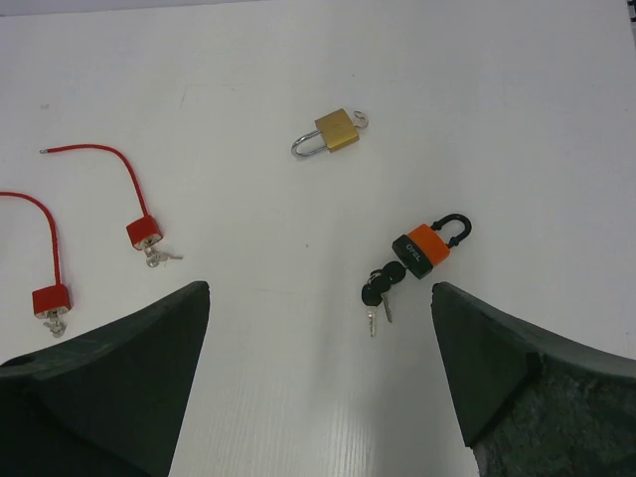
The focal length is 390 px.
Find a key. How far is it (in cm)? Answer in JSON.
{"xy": [372, 298], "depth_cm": 40.0}
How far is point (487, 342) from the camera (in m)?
0.099
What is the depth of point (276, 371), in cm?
39.4
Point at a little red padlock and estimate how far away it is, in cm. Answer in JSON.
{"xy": [420, 248], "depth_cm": 39.2}
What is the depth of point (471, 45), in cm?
50.6
